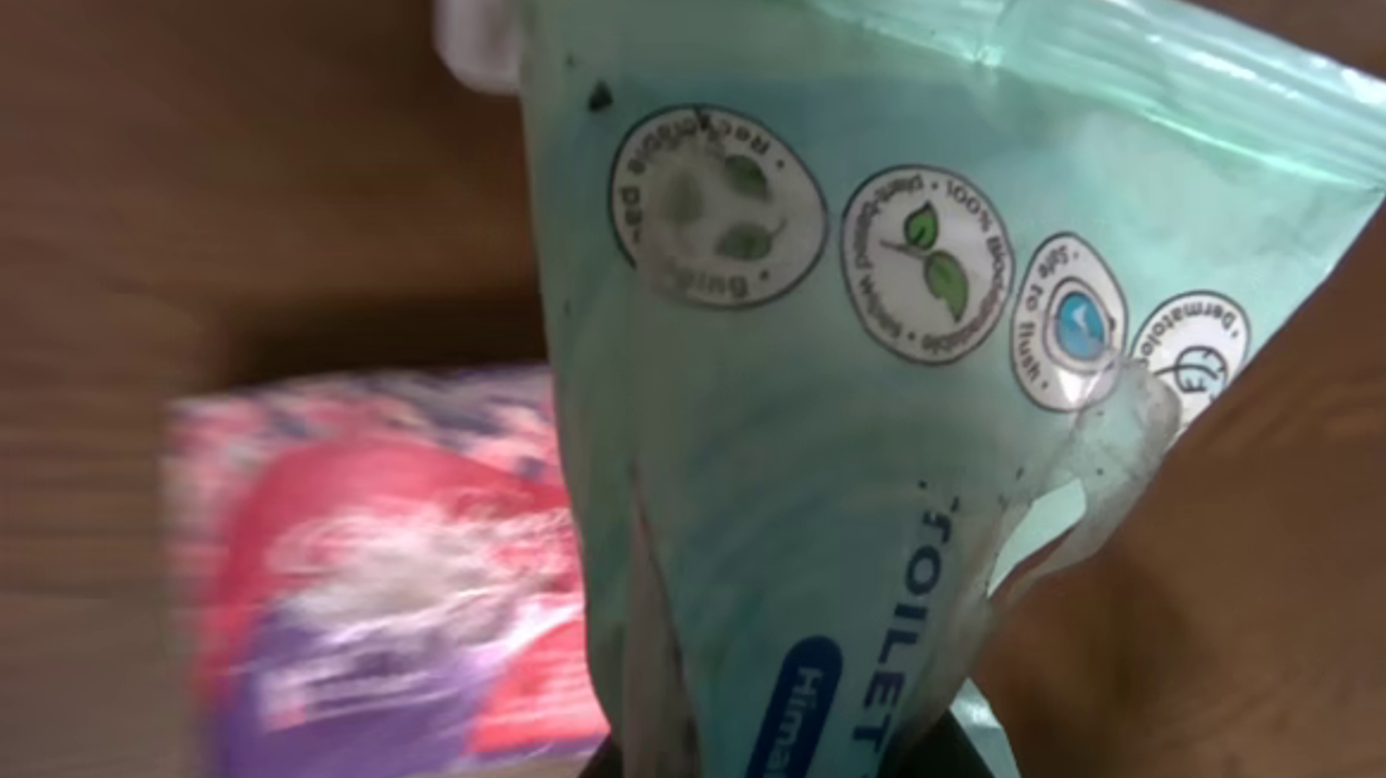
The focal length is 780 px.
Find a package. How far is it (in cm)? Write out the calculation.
Pixel: (378, 576)
Edge pixels: (337, 377), (404, 777)
Size in the image = √((404 − 337)² + (777 − 377)²) = 406 px
Real size ≈ 11.8 cm
Depth = focal length × real size / size in the image = 780 × 11.8 / 406 = 22.7 cm
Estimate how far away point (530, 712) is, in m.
0.23
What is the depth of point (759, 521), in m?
0.07
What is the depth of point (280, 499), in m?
0.21
